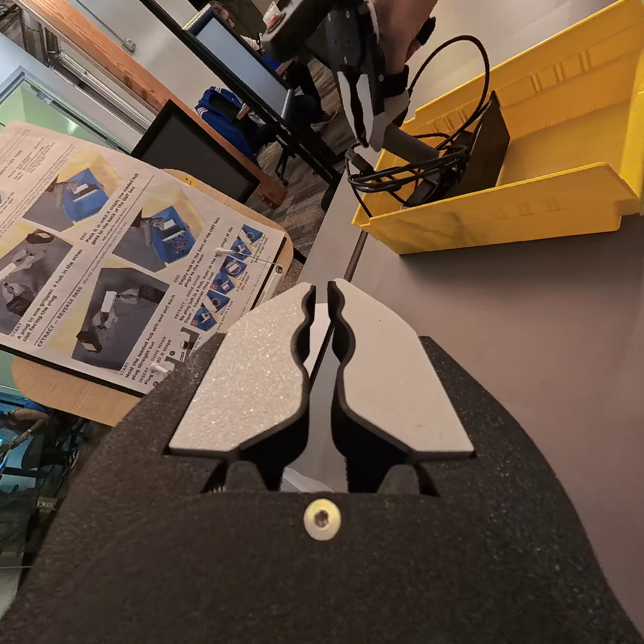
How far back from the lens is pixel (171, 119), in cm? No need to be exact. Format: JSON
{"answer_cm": 80}
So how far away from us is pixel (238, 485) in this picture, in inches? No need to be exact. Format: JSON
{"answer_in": 2}
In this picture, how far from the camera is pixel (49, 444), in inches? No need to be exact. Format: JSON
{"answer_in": 173}
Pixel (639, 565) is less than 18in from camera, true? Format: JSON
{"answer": true}
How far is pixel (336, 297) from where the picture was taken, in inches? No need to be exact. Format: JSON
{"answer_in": 5}
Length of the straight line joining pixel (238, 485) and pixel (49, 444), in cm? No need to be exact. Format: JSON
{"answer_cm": 594}
